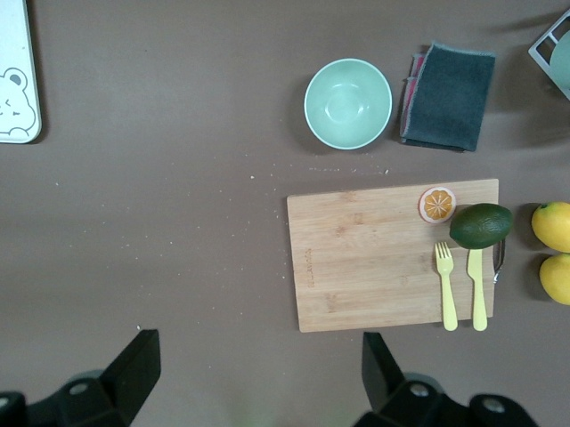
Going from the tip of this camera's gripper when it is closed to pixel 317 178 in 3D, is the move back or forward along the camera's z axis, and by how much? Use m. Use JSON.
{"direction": "forward", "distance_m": 0.379}

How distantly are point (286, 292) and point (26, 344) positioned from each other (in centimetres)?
48.5

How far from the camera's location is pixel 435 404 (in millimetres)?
98

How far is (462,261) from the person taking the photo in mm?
551

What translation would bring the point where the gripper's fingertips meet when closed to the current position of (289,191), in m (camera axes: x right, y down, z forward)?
(0.015, -0.097, 0.385)

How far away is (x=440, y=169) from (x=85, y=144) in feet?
1.84

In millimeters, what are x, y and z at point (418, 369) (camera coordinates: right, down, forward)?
(234, 277, 613)

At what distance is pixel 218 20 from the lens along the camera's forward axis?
49.8 centimetres

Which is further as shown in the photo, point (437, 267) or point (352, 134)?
point (437, 267)

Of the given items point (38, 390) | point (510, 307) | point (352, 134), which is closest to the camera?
point (352, 134)

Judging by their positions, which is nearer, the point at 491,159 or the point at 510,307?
the point at 491,159

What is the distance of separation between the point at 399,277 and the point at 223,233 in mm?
297

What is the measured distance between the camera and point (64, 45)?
20.10 inches

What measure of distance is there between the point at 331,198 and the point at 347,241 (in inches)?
2.91

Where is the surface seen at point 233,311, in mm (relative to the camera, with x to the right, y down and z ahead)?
(-93, 168, 598)

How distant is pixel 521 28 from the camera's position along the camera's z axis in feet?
1.61

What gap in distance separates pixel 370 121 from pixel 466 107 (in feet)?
0.47

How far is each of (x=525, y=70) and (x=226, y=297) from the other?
22.93 inches

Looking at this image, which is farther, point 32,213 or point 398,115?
point 32,213

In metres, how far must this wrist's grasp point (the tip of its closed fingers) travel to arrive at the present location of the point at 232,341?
0.48

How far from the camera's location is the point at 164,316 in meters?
0.60

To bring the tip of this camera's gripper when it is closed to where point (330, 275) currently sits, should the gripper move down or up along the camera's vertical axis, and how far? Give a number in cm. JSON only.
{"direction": "down", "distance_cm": 3.9}

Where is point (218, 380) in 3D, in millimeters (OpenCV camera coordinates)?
(-126, 305, 630)

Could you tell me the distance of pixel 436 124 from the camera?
0.50 m

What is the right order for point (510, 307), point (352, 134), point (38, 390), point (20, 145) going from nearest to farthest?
point (352, 134), point (20, 145), point (510, 307), point (38, 390)

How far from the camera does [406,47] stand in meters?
0.50

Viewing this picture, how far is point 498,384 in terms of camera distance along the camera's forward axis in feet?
2.02
